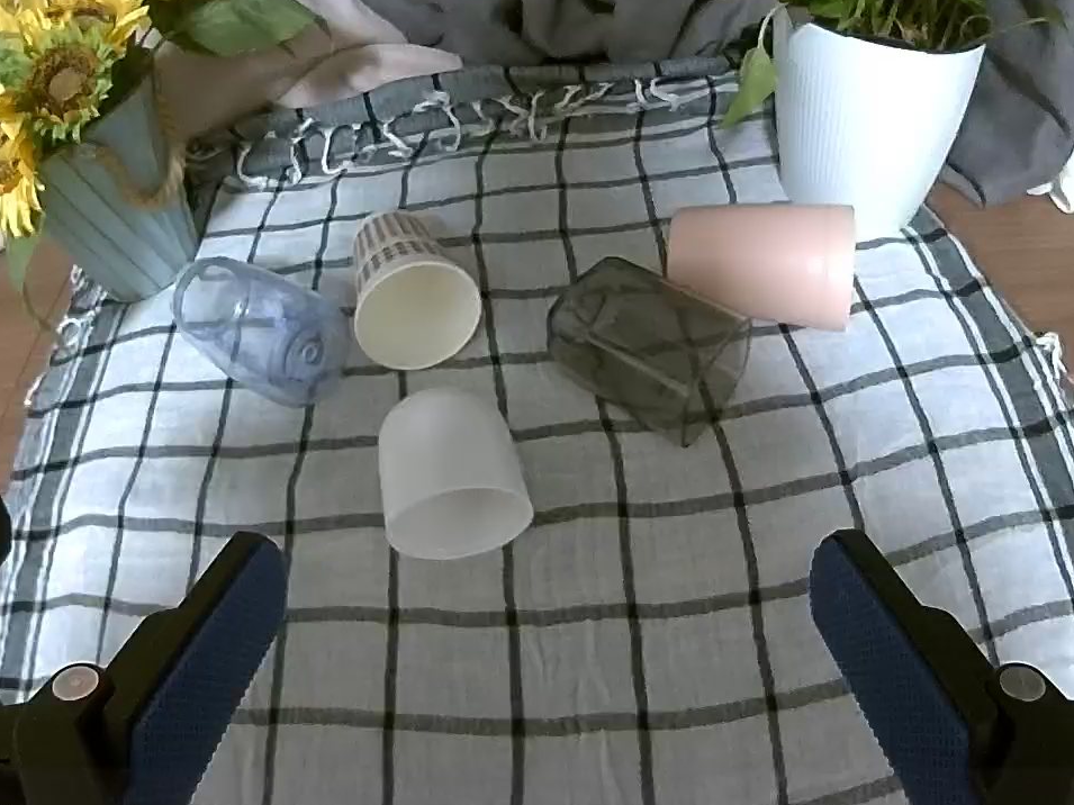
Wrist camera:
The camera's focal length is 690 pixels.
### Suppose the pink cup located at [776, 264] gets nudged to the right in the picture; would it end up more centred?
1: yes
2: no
2: no

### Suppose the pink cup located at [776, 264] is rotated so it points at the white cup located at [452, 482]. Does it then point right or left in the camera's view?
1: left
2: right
1: left

